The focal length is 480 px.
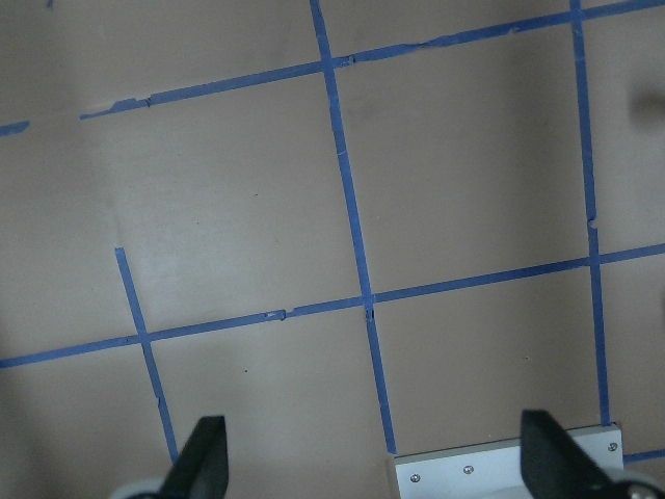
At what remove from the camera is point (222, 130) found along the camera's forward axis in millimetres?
484

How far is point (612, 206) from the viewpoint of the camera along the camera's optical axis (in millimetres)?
493

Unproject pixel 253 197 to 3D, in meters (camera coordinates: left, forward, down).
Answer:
(0.084, 0.498, -0.054)

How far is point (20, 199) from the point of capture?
1.644ft

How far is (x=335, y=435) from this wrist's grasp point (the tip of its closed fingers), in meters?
0.423

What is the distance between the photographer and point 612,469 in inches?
21.76

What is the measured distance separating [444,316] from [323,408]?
0.560ft

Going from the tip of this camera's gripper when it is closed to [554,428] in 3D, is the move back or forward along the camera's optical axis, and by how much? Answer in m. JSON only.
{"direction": "back", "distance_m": 0.030}

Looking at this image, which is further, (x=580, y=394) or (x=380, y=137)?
(x=580, y=394)

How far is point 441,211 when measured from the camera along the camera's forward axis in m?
0.498

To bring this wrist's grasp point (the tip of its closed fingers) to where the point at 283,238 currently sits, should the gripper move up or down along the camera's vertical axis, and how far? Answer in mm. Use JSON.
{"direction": "up", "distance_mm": 69}

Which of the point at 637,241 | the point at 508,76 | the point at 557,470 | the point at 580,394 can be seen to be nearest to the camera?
the point at 557,470

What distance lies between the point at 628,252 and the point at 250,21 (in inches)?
17.60

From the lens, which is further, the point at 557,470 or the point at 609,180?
the point at 609,180

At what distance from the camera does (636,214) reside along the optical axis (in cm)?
49.5

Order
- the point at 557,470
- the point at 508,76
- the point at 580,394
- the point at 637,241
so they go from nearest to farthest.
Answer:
the point at 557,470 < the point at 508,76 < the point at 637,241 < the point at 580,394

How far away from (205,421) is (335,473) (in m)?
0.475

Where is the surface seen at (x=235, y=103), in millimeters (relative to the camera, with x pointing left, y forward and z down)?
(98, 478, -145)

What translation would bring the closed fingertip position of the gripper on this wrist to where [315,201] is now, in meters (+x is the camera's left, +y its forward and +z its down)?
(0.032, 0.337, -0.107)

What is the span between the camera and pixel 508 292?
0.515 metres

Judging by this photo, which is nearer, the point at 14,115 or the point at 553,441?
the point at 553,441

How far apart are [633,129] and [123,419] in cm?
62.8

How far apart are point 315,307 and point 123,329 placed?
213mm

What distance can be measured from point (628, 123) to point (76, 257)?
0.581 m

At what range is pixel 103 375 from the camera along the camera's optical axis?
0.542 m

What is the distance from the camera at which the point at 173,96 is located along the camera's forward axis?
0.478 meters

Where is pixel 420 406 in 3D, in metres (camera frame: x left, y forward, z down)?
(-0.096, 0.545, 0.177)
